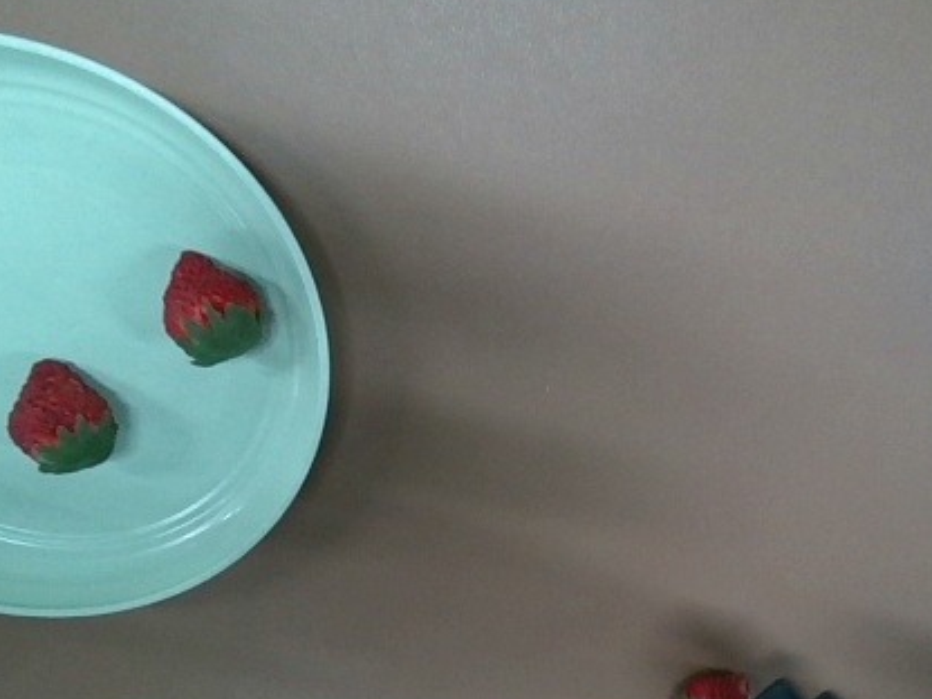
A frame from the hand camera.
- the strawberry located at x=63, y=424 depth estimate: 11.3 inches.
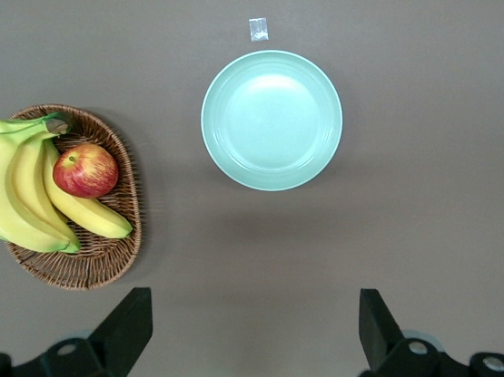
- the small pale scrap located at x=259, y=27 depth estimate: 19.3 inches.
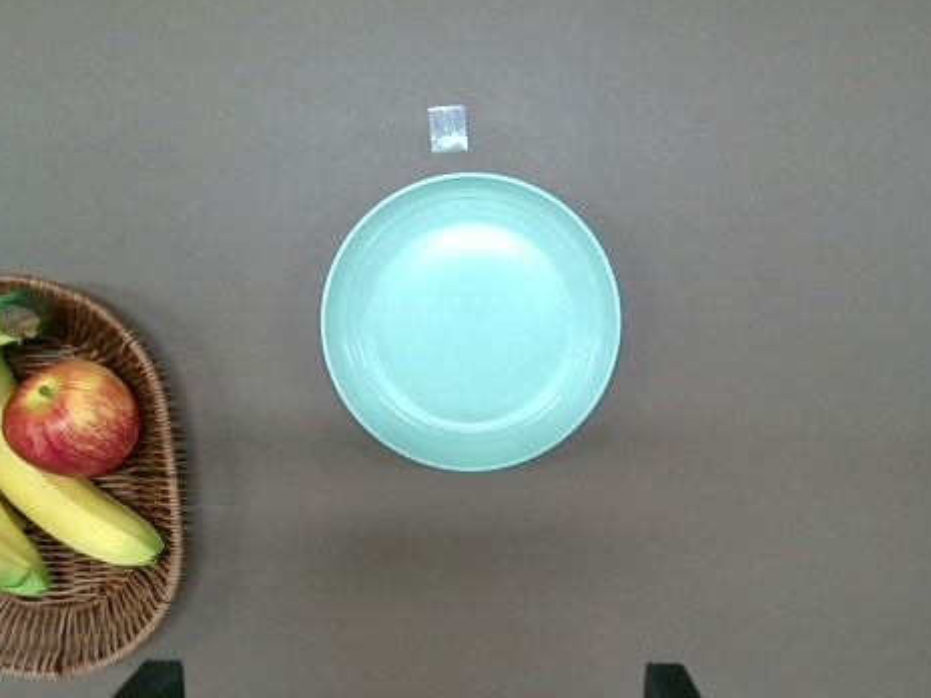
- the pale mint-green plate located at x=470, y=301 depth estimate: 20.9 inches.
